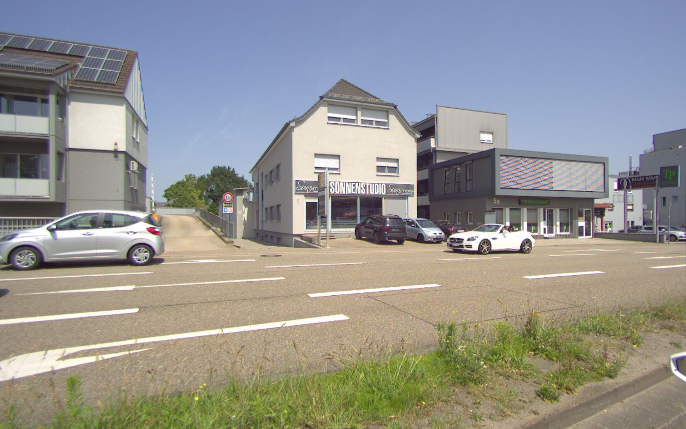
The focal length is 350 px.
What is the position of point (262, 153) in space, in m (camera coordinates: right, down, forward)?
(-8.39, -6.09, 35.37)

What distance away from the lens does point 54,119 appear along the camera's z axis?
1841cm

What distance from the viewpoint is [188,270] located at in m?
8.57

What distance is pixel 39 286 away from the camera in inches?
255

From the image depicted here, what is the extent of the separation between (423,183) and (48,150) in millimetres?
34465

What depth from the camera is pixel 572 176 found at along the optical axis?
105 ft

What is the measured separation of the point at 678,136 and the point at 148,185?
88605 millimetres

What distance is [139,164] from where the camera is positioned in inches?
1017

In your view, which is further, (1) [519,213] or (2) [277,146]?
(1) [519,213]

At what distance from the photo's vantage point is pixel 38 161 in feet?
63.2

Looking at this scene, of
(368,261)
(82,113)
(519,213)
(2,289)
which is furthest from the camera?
(519,213)

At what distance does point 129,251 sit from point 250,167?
121 feet

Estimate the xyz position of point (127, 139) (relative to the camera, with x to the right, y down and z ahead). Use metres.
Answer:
(-13.42, -4.59, 21.65)

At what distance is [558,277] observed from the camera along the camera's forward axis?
27.7ft

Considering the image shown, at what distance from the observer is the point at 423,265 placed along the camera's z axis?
33.0 feet

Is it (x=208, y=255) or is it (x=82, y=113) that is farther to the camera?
(x=82, y=113)

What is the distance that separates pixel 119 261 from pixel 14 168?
50.3 feet

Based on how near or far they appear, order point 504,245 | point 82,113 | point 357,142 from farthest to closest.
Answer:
point 357,142, point 82,113, point 504,245

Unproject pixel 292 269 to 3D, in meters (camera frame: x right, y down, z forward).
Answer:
(-1.38, 1.30, 9.04)

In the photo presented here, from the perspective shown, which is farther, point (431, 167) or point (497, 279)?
point (431, 167)

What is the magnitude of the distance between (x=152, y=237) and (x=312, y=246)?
775 cm

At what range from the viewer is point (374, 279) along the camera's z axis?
7.86m

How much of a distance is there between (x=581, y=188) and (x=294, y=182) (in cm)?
2677
